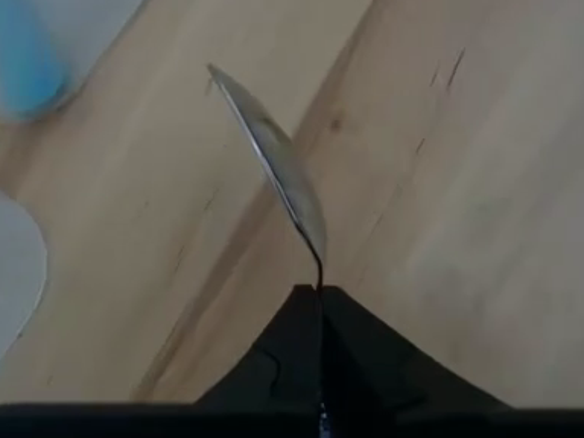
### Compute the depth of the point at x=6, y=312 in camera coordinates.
5.6 inches

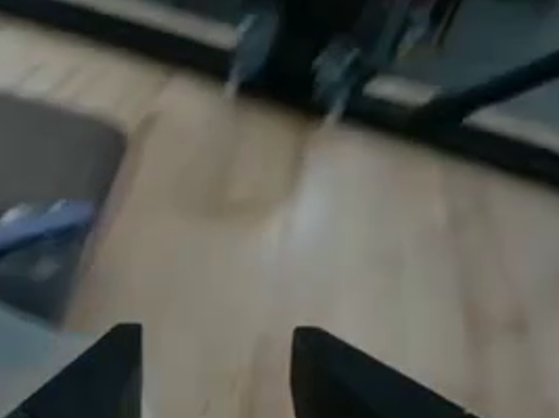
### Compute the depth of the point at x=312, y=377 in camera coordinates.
3.7 inches

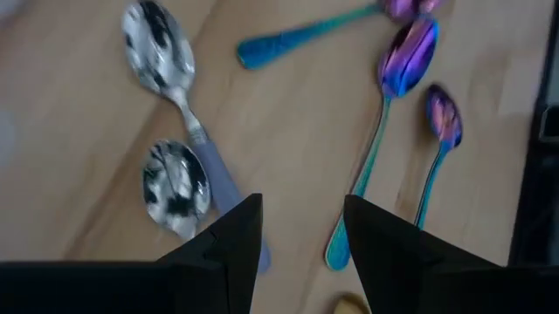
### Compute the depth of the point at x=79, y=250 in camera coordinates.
5.5 inches

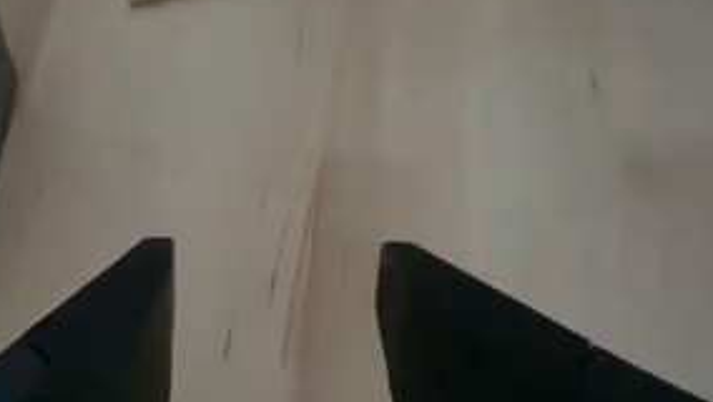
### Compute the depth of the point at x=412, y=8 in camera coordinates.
12.0 inches

